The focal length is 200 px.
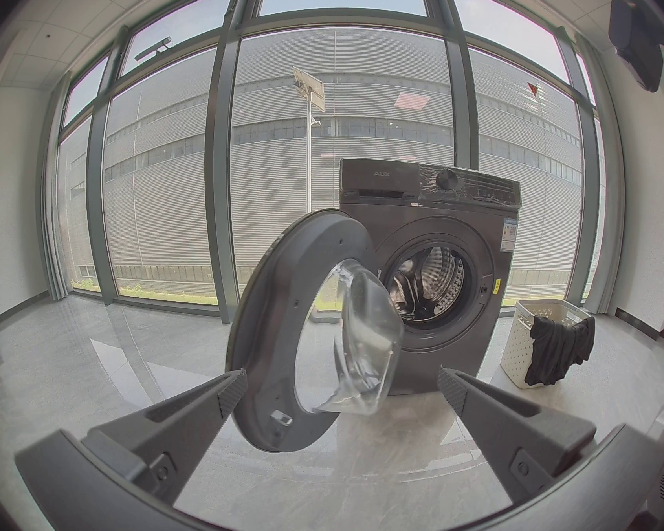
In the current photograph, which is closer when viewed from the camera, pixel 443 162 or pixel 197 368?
pixel 197 368

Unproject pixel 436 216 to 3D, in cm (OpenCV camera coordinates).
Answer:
(28.8, -13.6, 52.0)

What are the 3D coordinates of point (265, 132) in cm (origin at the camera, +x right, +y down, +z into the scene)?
(-40.4, -80.6, 107.8)

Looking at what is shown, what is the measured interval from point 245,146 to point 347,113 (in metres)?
0.641

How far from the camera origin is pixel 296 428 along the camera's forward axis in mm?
249

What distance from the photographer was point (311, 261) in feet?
0.812

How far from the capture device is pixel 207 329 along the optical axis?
1.169 metres

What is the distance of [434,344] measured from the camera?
62.9 centimetres

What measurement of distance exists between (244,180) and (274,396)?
4.138 feet

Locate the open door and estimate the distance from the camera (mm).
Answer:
[307, 329], 254 mm

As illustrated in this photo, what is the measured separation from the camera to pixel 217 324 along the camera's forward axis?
1.244 meters

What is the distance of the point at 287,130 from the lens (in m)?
1.072

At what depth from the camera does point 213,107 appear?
894mm

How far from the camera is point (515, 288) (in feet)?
4.104

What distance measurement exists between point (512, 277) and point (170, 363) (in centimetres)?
229.0

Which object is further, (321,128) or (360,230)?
(321,128)

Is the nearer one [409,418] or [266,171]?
[409,418]

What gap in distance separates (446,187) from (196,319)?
162.2 centimetres
